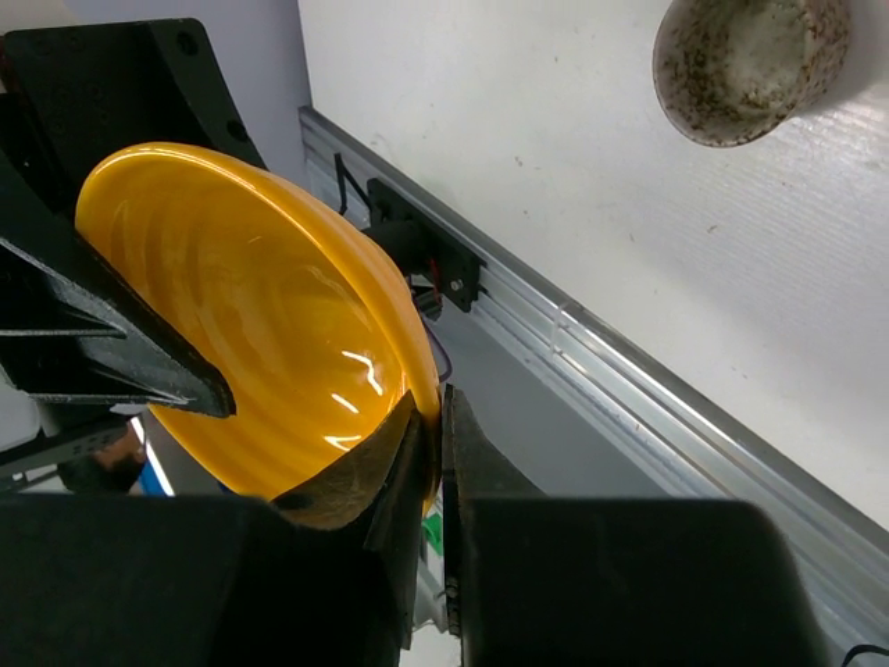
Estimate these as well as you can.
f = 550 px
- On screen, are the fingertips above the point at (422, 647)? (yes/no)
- Yes.
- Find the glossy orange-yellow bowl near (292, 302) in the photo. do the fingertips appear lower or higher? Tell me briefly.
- The fingertips are lower in the photo.
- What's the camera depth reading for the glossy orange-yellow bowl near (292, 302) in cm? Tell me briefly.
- 18.2 cm.
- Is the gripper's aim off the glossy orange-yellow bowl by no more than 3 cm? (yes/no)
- No.
